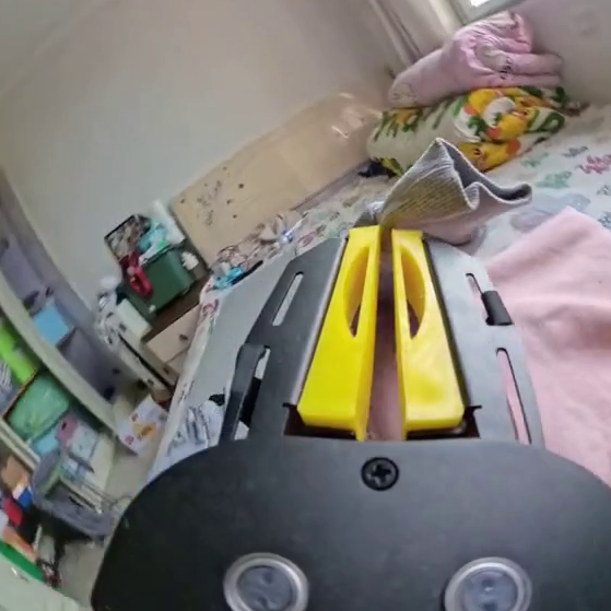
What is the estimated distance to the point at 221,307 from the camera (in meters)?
1.656

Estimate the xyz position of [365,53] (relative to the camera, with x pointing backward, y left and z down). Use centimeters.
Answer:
(-199.1, -40.8, -210.4)

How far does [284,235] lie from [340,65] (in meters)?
1.576

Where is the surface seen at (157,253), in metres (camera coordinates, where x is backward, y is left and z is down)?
(-2.132, 1.075, -0.326)

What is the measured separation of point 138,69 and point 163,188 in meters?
0.997

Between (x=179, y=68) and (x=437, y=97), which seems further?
(x=179, y=68)

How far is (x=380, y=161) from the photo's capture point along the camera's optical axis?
1.715 m

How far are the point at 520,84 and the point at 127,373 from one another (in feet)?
11.839

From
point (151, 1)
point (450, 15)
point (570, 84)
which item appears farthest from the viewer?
point (151, 1)

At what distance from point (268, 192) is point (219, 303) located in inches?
41.41

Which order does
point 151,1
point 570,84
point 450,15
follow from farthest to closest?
1. point 151,1
2. point 450,15
3. point 570,84

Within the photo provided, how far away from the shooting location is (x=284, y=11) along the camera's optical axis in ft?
5.797

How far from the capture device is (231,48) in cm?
187.2

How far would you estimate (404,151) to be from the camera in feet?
4.489

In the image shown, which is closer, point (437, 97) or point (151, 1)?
point (437, 97)

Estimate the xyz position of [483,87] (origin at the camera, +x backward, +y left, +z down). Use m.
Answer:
(-0.879, -0.689, -0.859)

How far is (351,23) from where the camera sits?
1855 mm

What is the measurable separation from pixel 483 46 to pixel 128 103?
8.204 feet

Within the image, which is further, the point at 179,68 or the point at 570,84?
the point at 179,68

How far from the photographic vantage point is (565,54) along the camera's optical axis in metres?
0.725

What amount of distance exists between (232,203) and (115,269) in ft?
3.733

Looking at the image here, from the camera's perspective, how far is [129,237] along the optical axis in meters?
2.338

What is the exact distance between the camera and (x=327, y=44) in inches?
76.13
